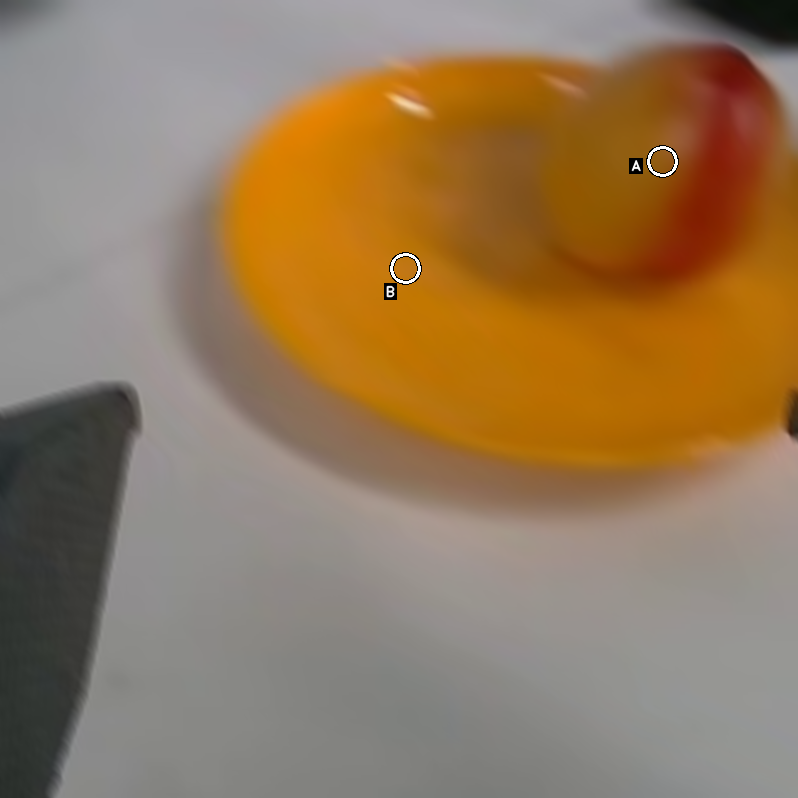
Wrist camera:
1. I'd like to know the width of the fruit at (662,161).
about 2.9 in
